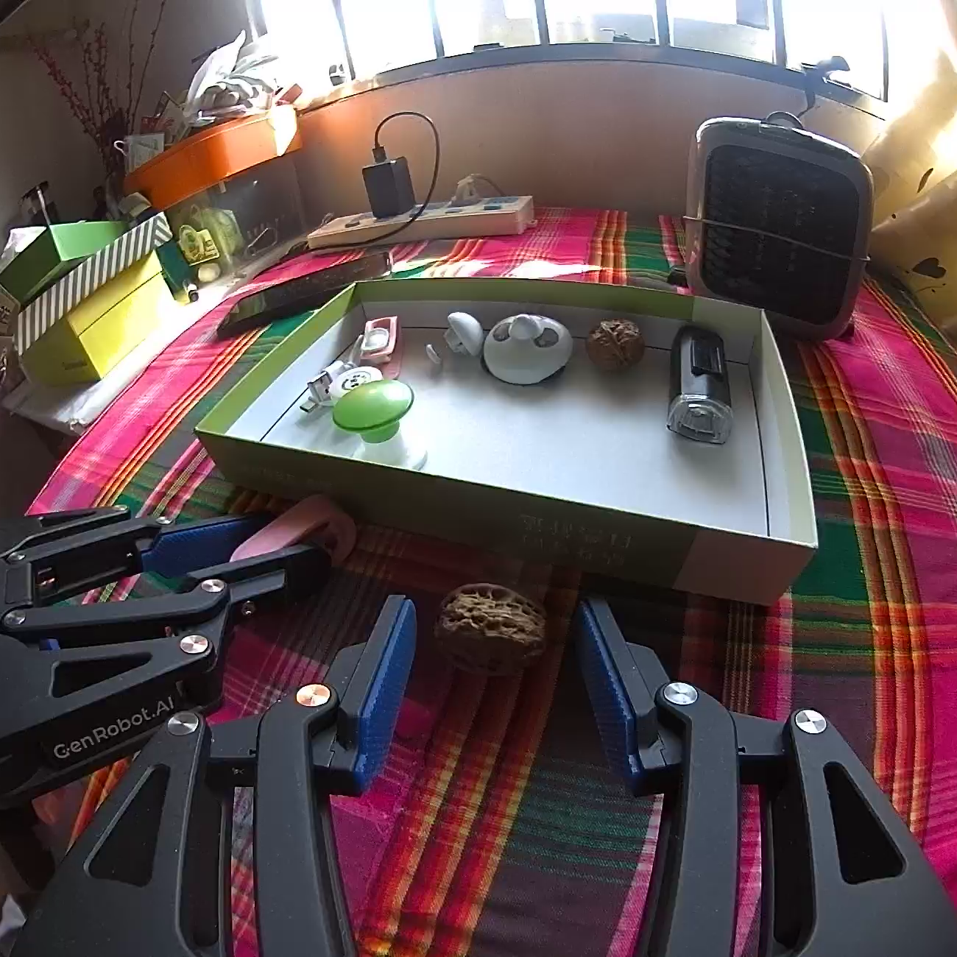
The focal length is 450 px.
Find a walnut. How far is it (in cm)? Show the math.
Location: (492, 626)
Opposite edges: (437, 617), (544, 642)
Size in pixels = sqrt((544 - 437)^2 + (642 - 617)^2) = 110 px
Physical size: about 2.9 cm
Depth = focal length * physical size / size in pixels = 450 * 2.9 / 110 = 11.9 cm
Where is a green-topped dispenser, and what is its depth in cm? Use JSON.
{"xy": [378, 417], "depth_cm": 16.2}
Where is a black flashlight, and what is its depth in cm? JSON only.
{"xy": [699, 383], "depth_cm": 17.1}
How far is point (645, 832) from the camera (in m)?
0.092
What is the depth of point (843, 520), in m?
0.143
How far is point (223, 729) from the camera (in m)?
0.068
